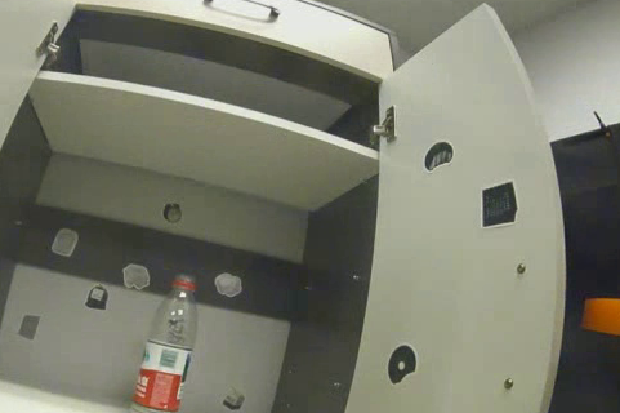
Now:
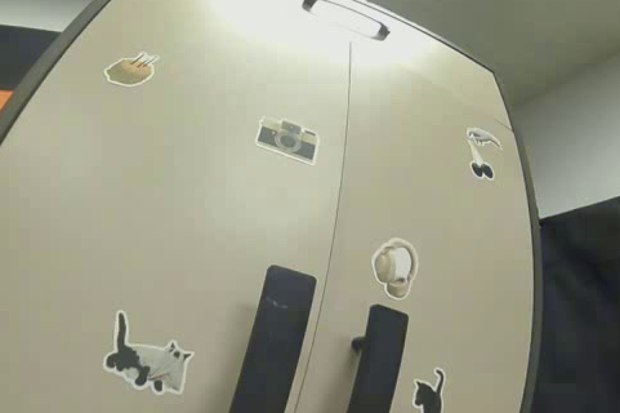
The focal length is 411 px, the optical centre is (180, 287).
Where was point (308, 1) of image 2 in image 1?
out of view
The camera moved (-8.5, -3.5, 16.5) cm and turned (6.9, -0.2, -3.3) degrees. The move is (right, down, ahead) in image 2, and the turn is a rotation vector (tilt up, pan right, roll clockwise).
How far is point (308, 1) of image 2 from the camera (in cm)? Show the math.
Same point in image 1: out of view, so can't triangulate
Estimated depth ≈ 39.8 cm
